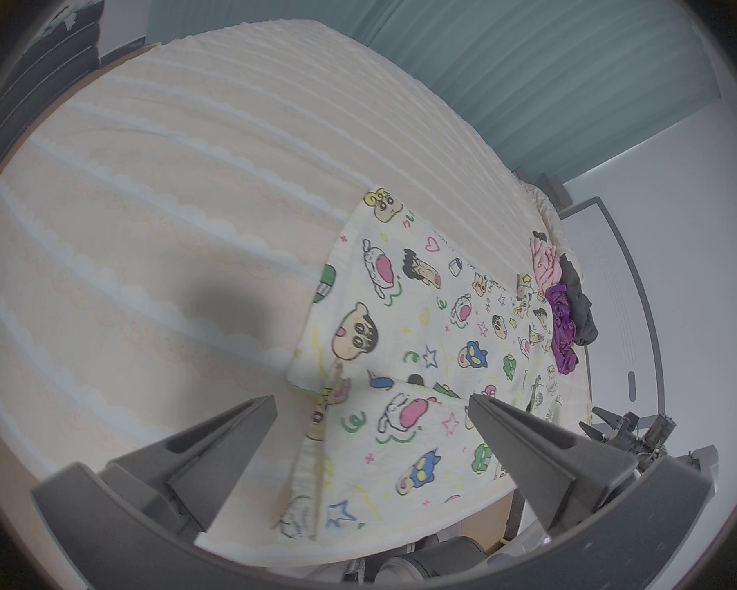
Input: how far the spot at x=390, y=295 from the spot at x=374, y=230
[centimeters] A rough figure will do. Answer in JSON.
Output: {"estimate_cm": 8}
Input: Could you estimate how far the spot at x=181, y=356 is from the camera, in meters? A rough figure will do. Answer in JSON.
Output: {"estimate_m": 0.11}
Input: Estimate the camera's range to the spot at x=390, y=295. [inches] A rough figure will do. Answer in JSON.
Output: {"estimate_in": 8}
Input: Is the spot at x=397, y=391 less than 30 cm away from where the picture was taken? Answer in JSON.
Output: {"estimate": true}
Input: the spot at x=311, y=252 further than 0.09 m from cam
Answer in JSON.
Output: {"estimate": true}
